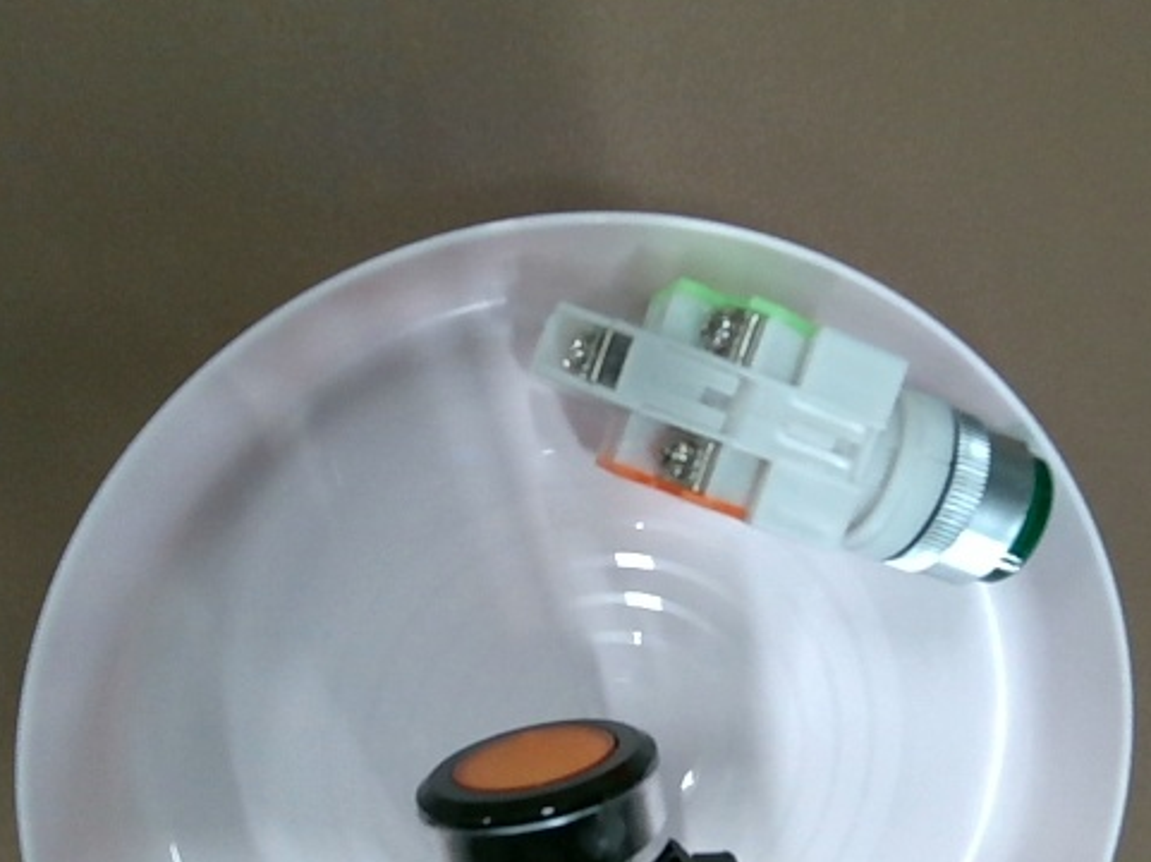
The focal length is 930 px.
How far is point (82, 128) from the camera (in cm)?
13.9
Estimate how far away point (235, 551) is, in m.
0.149
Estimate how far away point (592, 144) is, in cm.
15.2
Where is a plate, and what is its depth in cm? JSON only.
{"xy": [360, 559], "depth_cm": 15.5}
